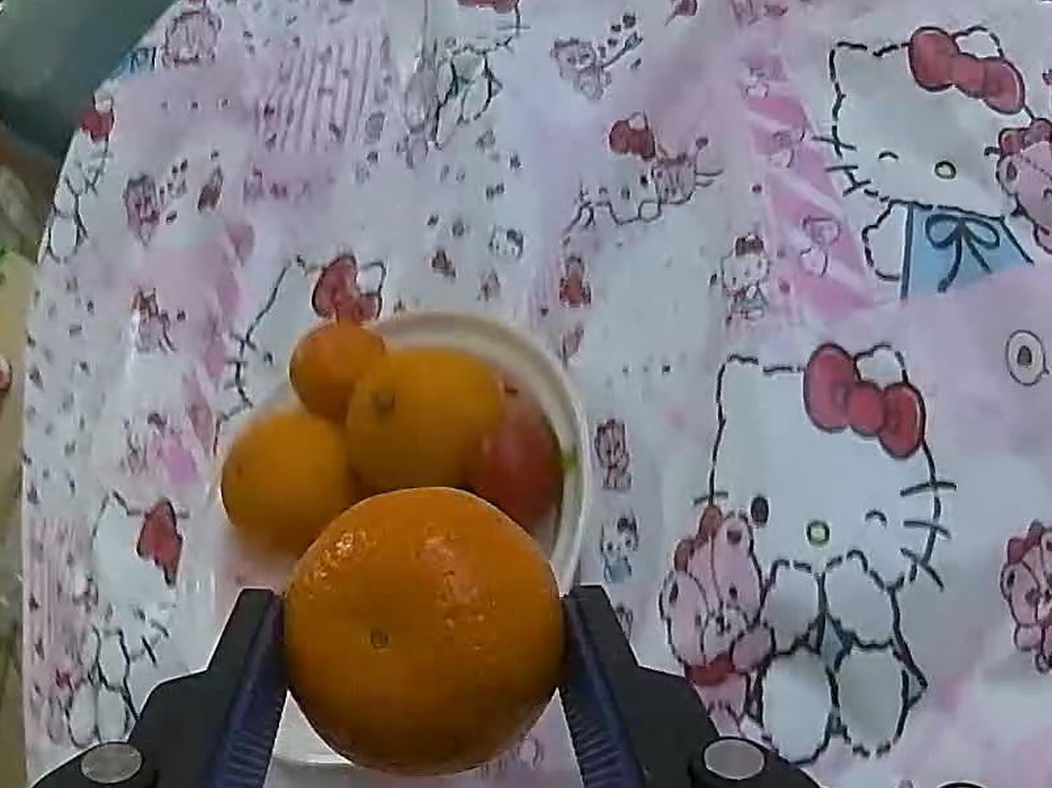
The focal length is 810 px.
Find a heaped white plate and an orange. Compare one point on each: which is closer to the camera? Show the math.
Heaped white plate: pixel (225, 564), depth ≈ 36.2 cm
Orange: pixel (422, 623), depth ≈ 10.3 cm
Compare the depths: 10.3 < 36.2
Closer to the camera: orange
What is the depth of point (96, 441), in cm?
45.4
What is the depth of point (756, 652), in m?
0.218
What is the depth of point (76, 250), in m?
0.528
